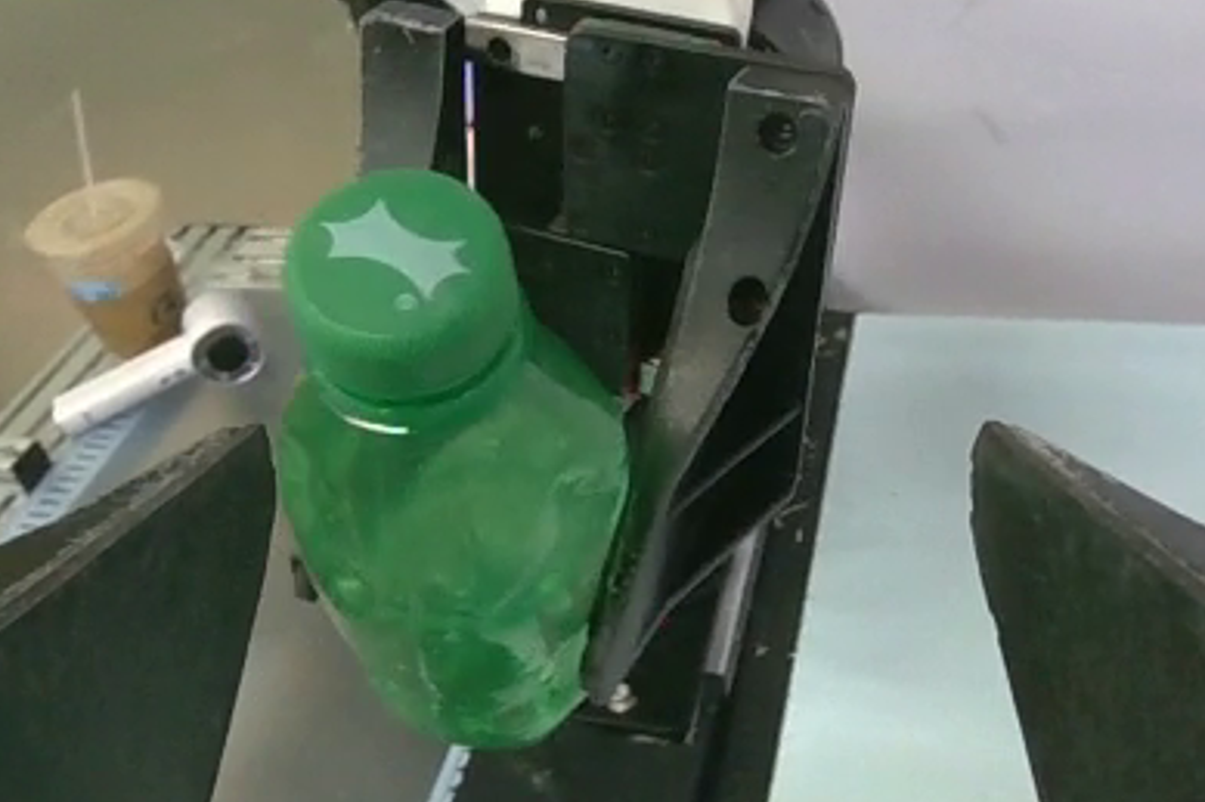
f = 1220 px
Q: After spinning the image a full circle, would the green cap at [401, 261] lie right or left of centre?
[1] left [2] right
A: [1] left
Q: If a horizontal line sweeps up the photo from its bottom edge, which would it touch first, the green plastic bottle at [453, 472] or the green cap at [401, 261]?
[1] the green plastic bottle [2] the green cap
A: [1] the green plastic bottle
Q: If an object sitting exactly at the photo's centre swapped places with the green cap at [401, 261], which way would that object move, left or right?
[1] right [2] left
A: [2] left
